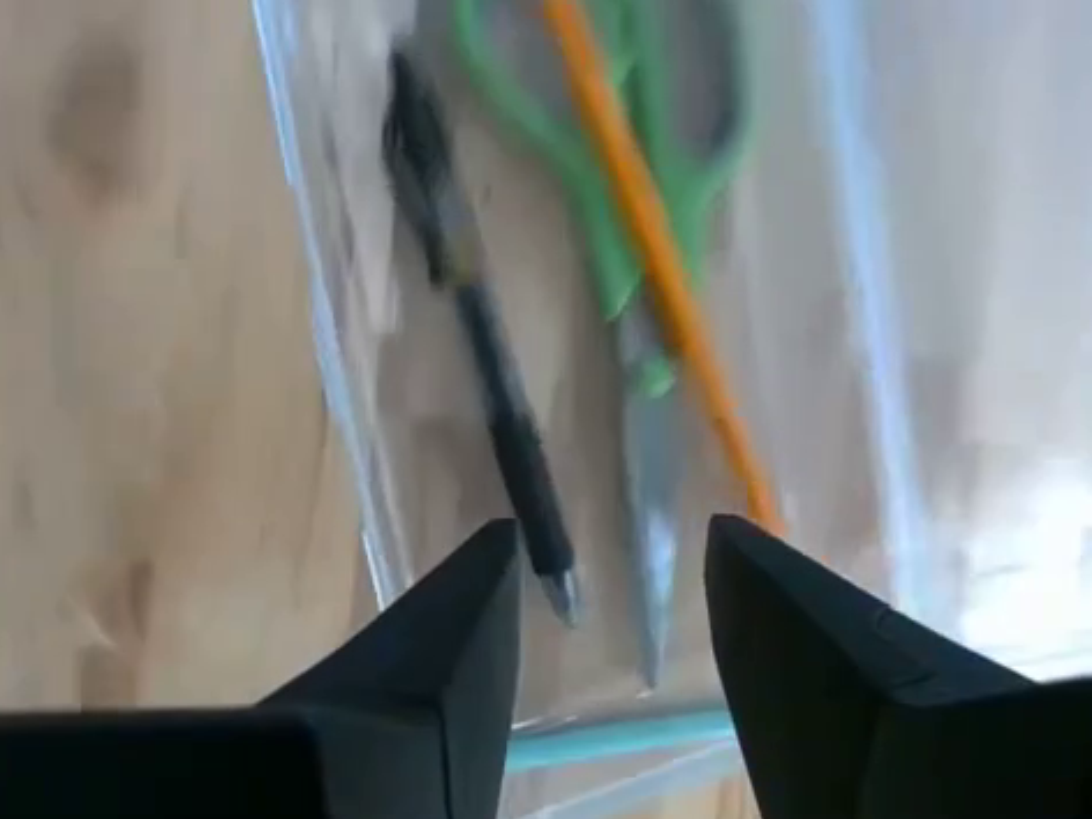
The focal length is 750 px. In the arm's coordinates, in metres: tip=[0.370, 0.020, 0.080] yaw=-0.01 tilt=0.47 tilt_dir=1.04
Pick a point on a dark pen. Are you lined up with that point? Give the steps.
Dark pen: at (415, 135)
Where the gripper would land: (499, 512)
Offset right in the picture ≈ -0.022 m
Offset up in the picture ≈ 0.089 m
Picture right, in the arm's axes = (cos(yaw), sin(yaw)) = (cos(-0.01), sin(-0.01)) = (1.000, -0.010)
Picture up, in the arm's axes = (-sin(yaw), cos(yaw)) = (0.010, 1.000)
Move = offset right × picture right + offset up × picture up = -0.022 × (1.000, -0.010) + 0.089 × (0.010, 1.000) = (-0.021, 0.089) m
New position = tip + move = (0.370, 0.020) + (-0.021, 0.089) = (0.349, 0.109) m
Distance to move = √((-0.021)² + 0.089²) = 0.091 m
Lined up (within 0.02 m)? 0.091 ≥ 0.02, so no
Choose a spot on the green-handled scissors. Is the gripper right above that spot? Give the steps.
Green-handled scissors: at (692, 170)
Where the gripper would land: (499, 512)
Offset right in the picture ≈ 0.048 m
Offset up in the picture ≈ 0.087 m
Picture right, in the arm's axes = (cos(yaw), sin(yaw)) = (cos(-0.01), sin(-0.01)) = (1.000, -0.010)
Picture up, in the arm's axes = (-sin(yaw), cos(yaw)) = (0.010, 1.000)
Move = offset right × picture right + offset up × picture up = 0.048 × (1.000, -0.010) + 0.087 × (0.010, 1.000) = (0.049, 0.087) m
New position = tip + move = (0.370, 0.020) + (0.049, 0.087) = (0.419, 0.107) m
Distance to move = √(0.049² + 0.087²) = 0.100 m
Lined up (within 0.02 m)? 0.100 ≥ 0.02, so no
